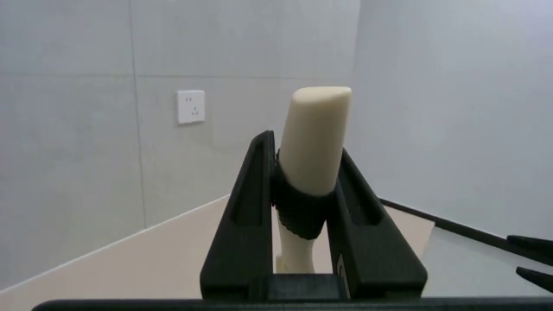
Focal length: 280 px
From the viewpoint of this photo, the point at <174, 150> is 66.5 centimetres away.
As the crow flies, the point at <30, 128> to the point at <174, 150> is 26.7 centimetres.
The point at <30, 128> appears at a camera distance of 44.5 centimetres.
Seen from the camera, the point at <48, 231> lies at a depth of 51.1 centimetres.
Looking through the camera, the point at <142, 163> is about 61.0 centimetres away.
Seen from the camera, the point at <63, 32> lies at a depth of 44.2 centimetres.
